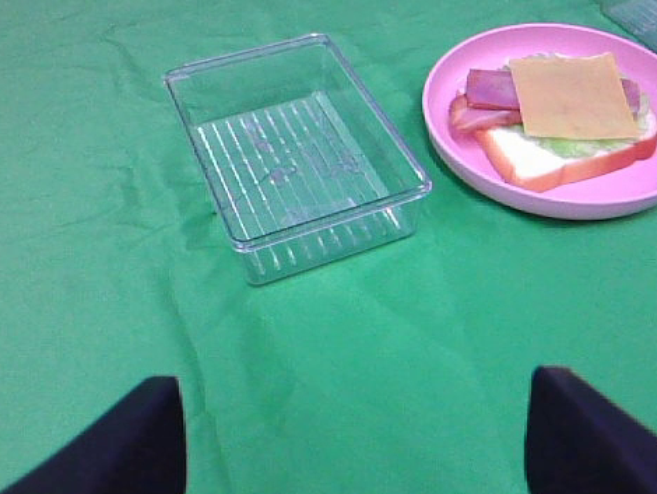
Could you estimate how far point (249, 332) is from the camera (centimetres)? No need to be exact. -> 43 cm from the camera.
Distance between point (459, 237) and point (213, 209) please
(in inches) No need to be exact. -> roughly 7 in
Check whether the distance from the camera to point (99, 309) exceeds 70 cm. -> No.
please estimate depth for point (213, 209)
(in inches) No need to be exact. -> Around 19 in.
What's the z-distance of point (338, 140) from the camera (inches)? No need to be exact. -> Looks like 21 in.
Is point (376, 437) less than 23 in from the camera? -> Yes.
